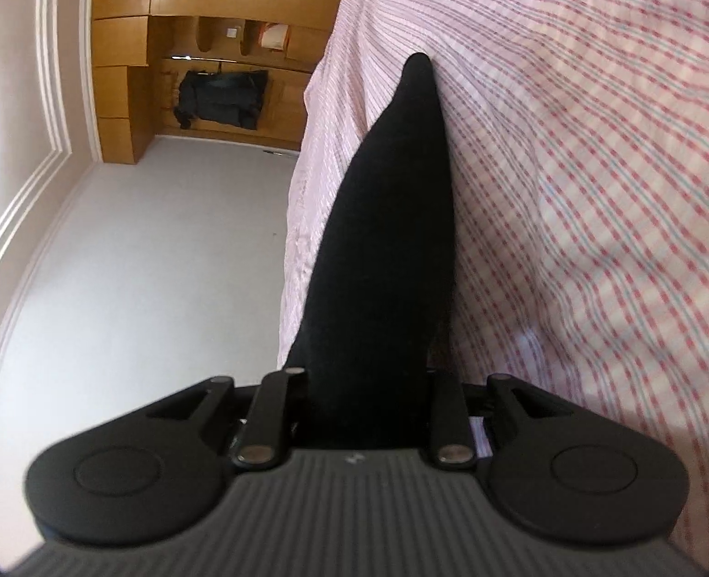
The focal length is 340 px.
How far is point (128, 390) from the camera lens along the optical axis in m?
1.817

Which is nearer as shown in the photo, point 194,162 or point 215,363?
point 215,363

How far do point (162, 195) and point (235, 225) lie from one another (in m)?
0.876

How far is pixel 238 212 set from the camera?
3.179 m

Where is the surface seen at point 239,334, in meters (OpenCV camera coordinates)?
(-0.870, 0.343, 2.471)

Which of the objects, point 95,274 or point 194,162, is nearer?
point 95,274

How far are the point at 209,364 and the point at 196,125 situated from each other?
2.958 m

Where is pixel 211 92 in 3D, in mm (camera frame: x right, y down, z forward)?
(-1501, -2040, 2934)

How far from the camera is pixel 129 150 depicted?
2.881m

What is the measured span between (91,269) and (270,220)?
70.20 inches

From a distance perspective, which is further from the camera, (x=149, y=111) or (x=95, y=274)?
(x=149, y=111)

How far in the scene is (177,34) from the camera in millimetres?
2394

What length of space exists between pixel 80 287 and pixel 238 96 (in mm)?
2380

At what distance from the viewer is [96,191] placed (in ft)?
8.670

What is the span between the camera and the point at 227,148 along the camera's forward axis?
146.64 inches

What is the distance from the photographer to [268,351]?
248.7cm

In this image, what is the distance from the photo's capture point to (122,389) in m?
1.803

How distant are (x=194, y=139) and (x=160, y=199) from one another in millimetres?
1213

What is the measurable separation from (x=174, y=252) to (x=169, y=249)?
66mm

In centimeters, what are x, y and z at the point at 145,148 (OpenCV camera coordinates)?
(-246.9, -164.3, 325.1)

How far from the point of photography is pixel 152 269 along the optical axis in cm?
245.6
